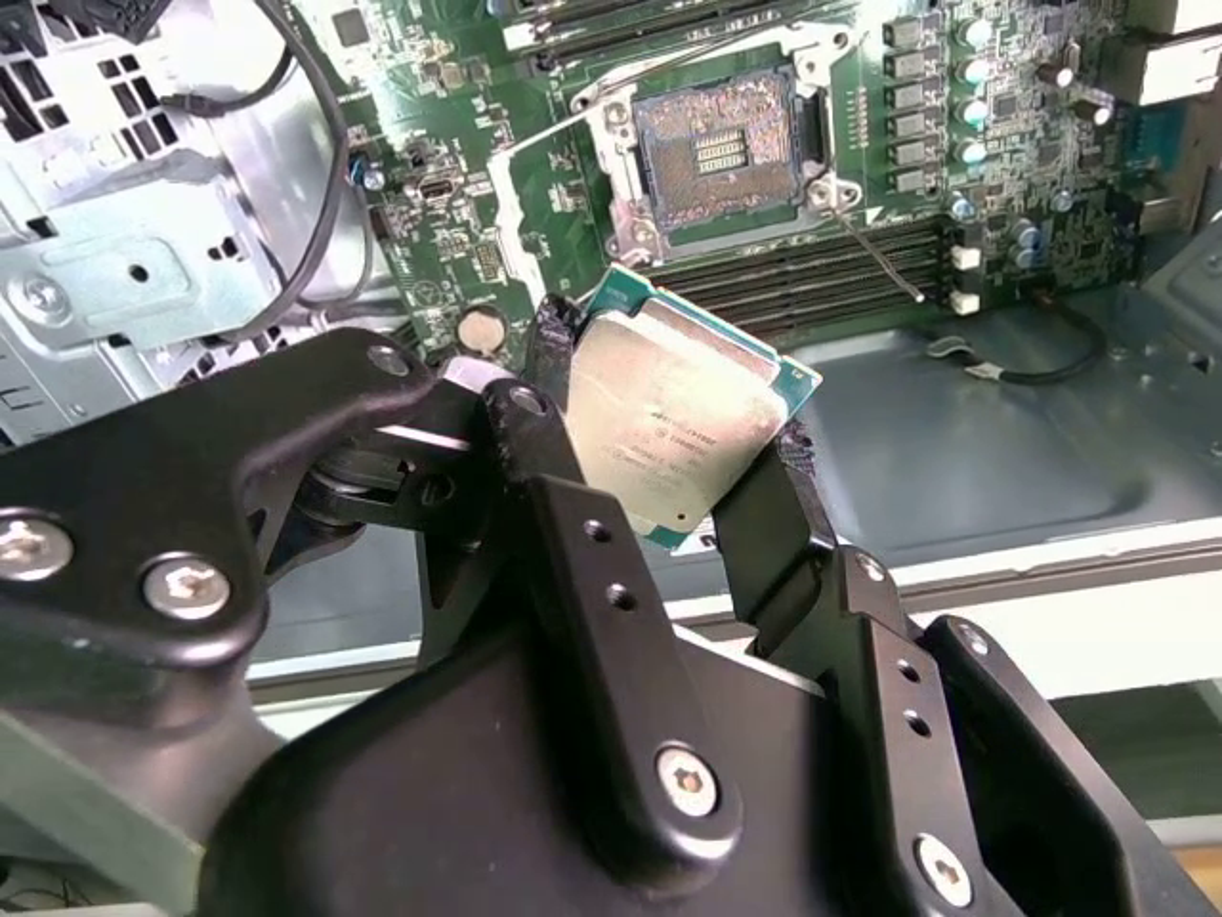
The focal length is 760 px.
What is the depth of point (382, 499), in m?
0.110
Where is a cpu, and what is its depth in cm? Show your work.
Location: (671, 425)
Endpoints: (570, 364), (750, 465)
Size in the image = √((750 − 570)² + (465 − 364)²) = 206 px
Real size ≈ 4.0 cm
Depth = focal length × real size ÷ size in the image = 760 × 4.0 ÷ 206 = 14.8 cm
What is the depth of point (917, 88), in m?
0.270
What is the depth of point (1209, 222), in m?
0.262
